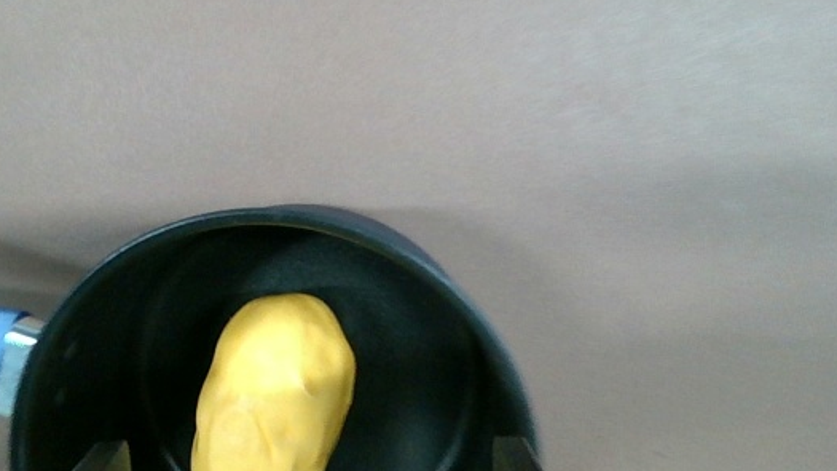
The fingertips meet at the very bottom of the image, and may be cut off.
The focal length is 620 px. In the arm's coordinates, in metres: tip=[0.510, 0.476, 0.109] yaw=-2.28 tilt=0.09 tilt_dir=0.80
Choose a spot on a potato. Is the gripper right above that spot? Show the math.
Potato: pixel (276, 393)
Going straight down, the gripper lands at: (339, 364)
Offset right in the image ≈ -0.021 m
Offset up in the image ≈ -0.006 m
Image right, in the arm's axes = (cos(yaw), sin(yaw)) = (cos(-2.28), sin(-2.28)) = (-0.651, -0.759)
Image up, in the arm's axes = (-sin(yaw), cos(yaw)) = (0.759, -0.651)
Move = offset right × image right + offset up × image up = -0.021 × (-0.651, -0.759) + (-0.006) × (0.759, -0.651) = (0.009, 0.020) m
Goal = tip + move = (0.510, 0.476) + (0.009, 0.020) = (0.519, 0.496) m
Distance to move = √(0.009² + 0.020²) = 0.022 m
Lined up (within 0.02 m)? 0.022 ≥ 0.02, so no
